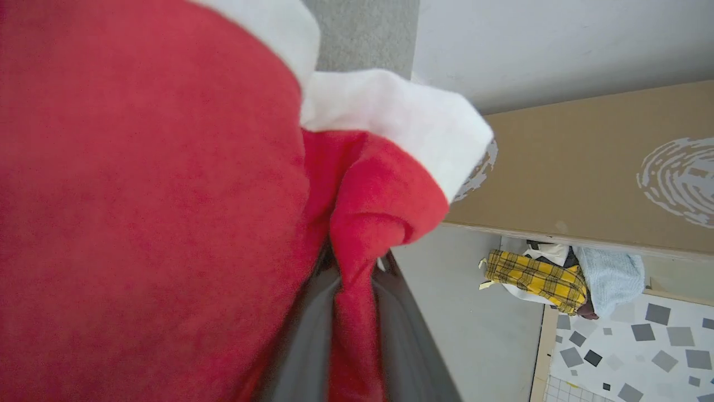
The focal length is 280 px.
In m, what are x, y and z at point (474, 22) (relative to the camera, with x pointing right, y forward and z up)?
(0.184, 0.416, 0.271)

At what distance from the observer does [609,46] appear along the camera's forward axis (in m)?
0.41

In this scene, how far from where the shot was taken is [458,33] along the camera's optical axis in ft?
1.46

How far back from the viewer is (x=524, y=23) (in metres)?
0.40

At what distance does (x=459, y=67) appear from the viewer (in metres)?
0.53

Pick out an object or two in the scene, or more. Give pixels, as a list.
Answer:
- garment (151, 196)

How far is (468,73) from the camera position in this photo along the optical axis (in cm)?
54.6

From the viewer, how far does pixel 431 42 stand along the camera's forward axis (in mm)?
471

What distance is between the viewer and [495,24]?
412 millimetres

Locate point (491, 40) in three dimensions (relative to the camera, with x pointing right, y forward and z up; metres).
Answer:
(0.227, 0.447, 0.262)

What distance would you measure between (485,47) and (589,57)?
173mm

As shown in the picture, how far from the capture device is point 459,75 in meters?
0.55
